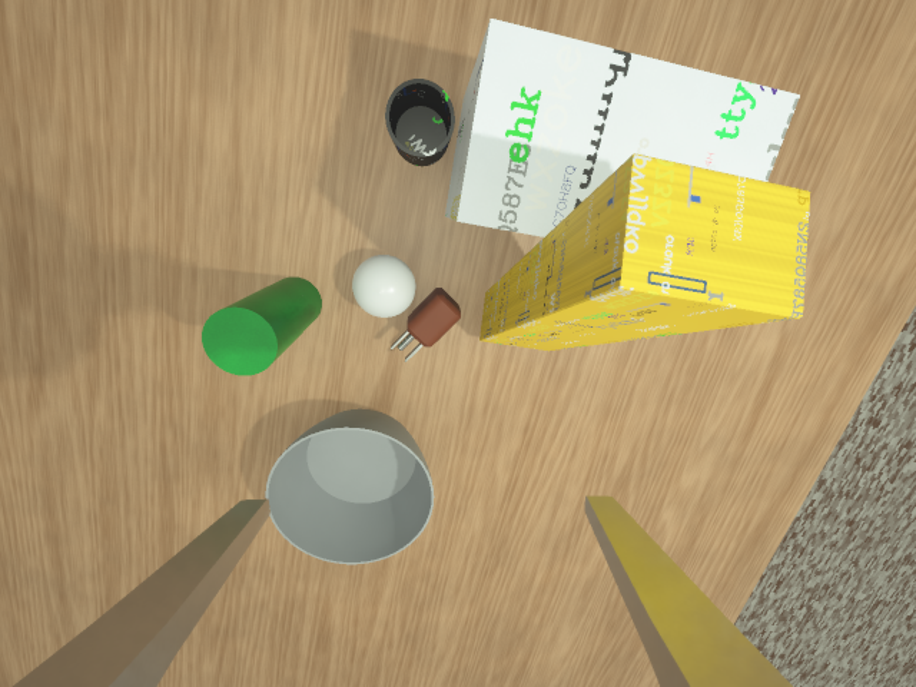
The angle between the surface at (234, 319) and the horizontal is 0 deg.
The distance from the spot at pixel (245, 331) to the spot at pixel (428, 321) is 104 mm.
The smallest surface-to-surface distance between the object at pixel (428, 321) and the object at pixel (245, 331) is 53 mm.
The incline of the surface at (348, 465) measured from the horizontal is 0 deg.
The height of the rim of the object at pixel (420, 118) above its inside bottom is 46 mm.
